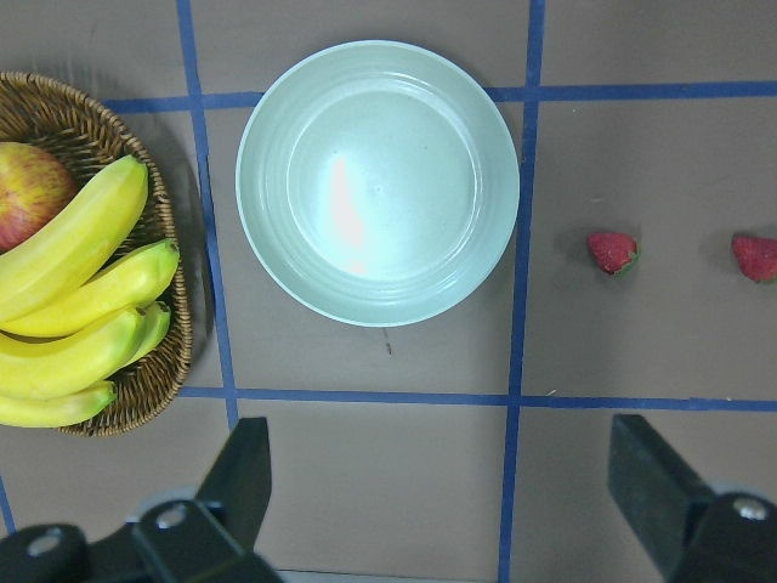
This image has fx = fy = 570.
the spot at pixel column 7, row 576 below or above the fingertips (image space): below
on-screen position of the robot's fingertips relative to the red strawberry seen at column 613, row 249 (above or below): below
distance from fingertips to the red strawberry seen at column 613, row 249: 28 cm
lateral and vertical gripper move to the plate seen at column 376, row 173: 3 cm left and 7 cm up
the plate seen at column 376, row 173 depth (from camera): 41 cm
